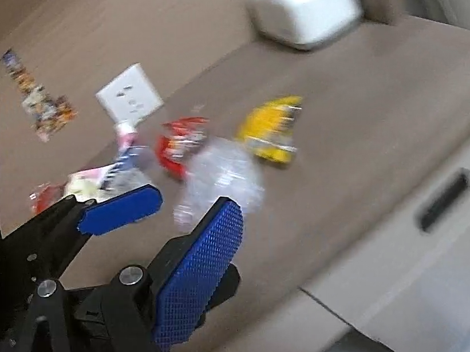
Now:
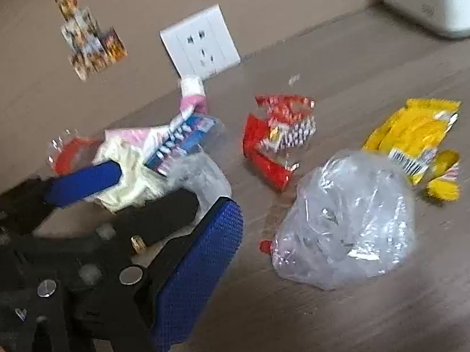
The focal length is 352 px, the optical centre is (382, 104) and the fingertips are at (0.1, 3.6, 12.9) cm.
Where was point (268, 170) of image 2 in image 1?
[175, 169]
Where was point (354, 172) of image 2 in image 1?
[215, 153]
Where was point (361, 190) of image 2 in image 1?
[220, 164]
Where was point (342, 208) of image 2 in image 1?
[208, 178]
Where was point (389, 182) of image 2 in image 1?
[241, 156]
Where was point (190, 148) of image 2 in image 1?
[127, 168]
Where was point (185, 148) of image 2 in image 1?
[123, 169]
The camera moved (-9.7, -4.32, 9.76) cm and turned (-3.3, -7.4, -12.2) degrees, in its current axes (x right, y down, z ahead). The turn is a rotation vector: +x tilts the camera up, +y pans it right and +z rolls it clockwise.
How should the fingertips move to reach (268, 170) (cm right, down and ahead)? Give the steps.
Match in image 1: (175, 169)
Lens distortion: significant, but it mostly cancels in the depth
Corrected for the turn = (175, 169) rotated by (3.3, 7.4, 12.2) degrees = (227, 108)
Shift in y = 108 − 170 = -62 px
Pixels from centre = 108 − 104 = 4 px
Depth = (focal length × move down − pixels from centre × move ahead) ÷ shift = (352 × (-4.32) − 4 × 9.76) ÷ (-62) = (-1520.64 − 39.04) ÷ (-62) = -1559.68 ÷ (-62) = 25.2 cm
Right of the camera ≈ -8.6 cm
Down from the camera ≈ 5.0 cm
From the fingertips = (right, down, depth) − fingertips = (-8.6, 5.0, 25.2) − (0.1, 3.6, 12.9) = (-8.7, 1.4, 12.3) cm
Is that point where the fingertips would close? no
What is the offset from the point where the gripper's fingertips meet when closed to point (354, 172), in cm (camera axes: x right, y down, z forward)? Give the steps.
Match in image 1: (215, 153)
Lens distortion: too large to triangulate
Depth ≈ 20.5 cm
Right of the camera = (x − centre x) × depth ÷ focal length = (354 − 382) × 20.5 ÷ 352 = -1.6 cm
Down from the camera = (y − centre y) × depth ÷ focal length = (172 − 104) × 20.5 ÷ 352 = 4.0 cm
From the fingertips = (right, down, depth) − fingertips = (-1.6, 4.0, 20.5) − (0.1, 3.6, 12.9) = (-1.7, 0.4, 7.6) cm
Is that point where the fingertips would close? no
